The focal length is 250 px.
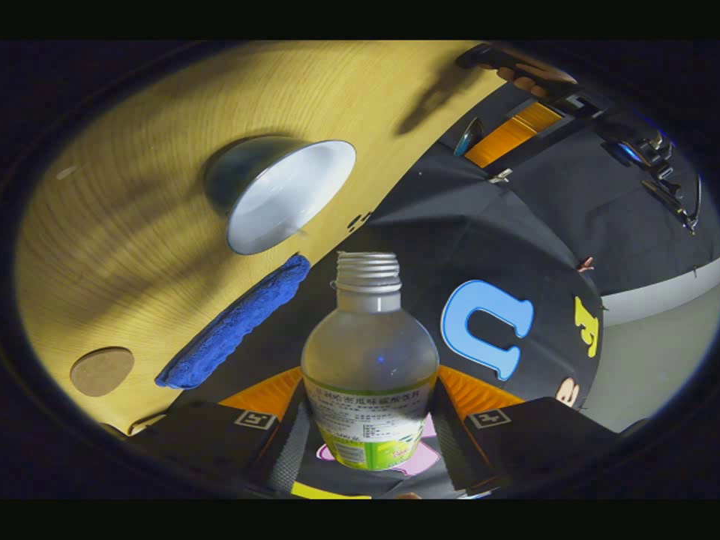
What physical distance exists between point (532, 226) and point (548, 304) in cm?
27.2

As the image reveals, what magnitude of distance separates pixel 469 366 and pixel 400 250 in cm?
37.7

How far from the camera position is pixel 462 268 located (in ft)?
1.920

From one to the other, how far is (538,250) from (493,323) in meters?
0.297

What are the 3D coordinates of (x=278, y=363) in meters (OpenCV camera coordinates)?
(-0.186, 0.237, 0.480)

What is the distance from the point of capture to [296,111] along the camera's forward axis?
118 mm

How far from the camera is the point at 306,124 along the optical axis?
14.0 centimetres

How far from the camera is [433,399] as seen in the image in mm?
98

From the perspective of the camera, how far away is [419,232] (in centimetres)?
60.1

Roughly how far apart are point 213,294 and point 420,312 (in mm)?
459

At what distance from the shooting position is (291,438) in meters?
0.066

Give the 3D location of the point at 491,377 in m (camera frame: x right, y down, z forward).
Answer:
(0.333, 0.310, 0.482)

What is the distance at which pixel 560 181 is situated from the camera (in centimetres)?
44.8

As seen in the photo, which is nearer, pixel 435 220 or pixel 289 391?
pixel 289 391

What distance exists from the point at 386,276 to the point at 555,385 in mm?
768

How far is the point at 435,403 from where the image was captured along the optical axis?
9.7 centimetres

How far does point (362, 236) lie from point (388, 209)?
0.108 meters

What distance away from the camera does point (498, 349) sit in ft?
1.601

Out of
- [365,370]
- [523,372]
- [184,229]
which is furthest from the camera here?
[523,372]

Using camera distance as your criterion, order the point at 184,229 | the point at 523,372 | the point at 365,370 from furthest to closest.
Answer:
the point at 523,372
the point at 184,229
the point at 365,370

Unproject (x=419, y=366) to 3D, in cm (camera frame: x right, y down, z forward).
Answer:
(2.4, 4.4, 8.7)

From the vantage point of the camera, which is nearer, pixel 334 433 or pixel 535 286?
pixel 334 433

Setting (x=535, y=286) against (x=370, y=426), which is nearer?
(x=370, y=426)
